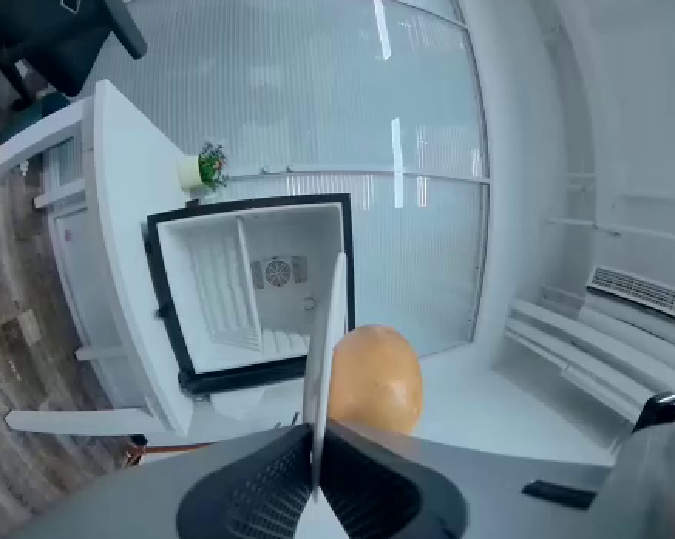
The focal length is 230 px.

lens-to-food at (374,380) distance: 113 mm
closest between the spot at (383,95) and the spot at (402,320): the spot at (383,95)
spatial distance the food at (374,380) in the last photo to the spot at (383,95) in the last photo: 1306 mm
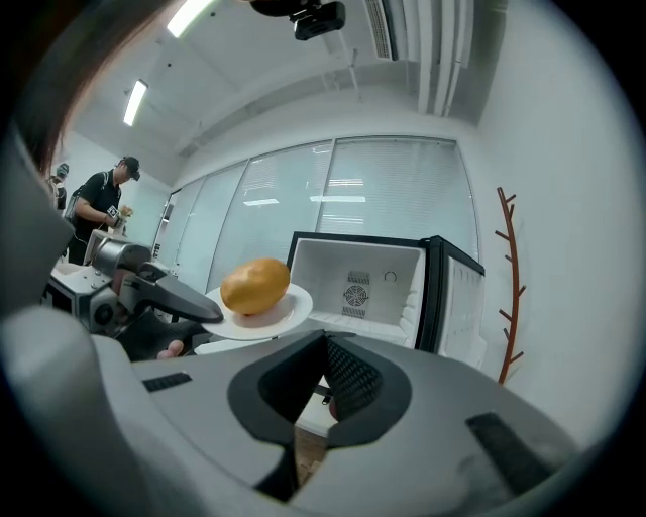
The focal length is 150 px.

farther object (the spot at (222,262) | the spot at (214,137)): the spot at (214,137)
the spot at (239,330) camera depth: 135 mm
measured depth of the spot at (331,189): 1083 mm
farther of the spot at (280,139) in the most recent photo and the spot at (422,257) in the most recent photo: the spot at (280,139) in the most recent photo
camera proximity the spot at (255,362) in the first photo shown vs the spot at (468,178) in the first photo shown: the spot at (255,362) in the first photo shown
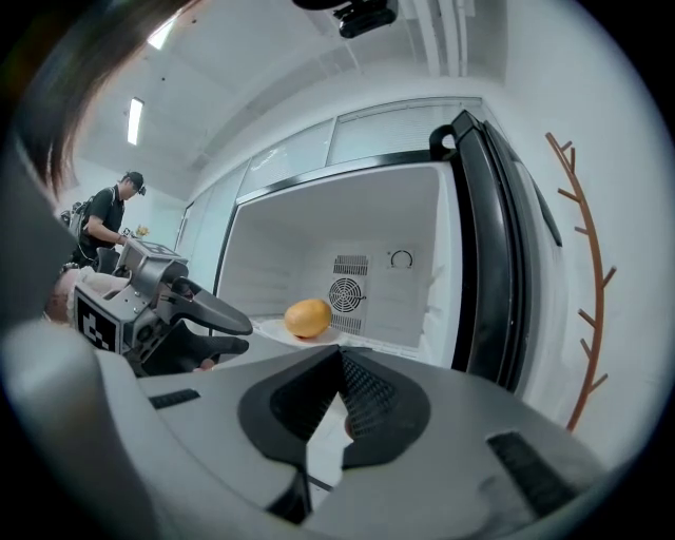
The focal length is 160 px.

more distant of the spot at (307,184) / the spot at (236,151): the spot at (236,151)
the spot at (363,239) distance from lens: 369 mm
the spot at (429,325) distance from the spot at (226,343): 249 mm
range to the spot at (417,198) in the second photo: 871 mm
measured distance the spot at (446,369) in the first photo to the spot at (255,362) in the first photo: 1401 mm
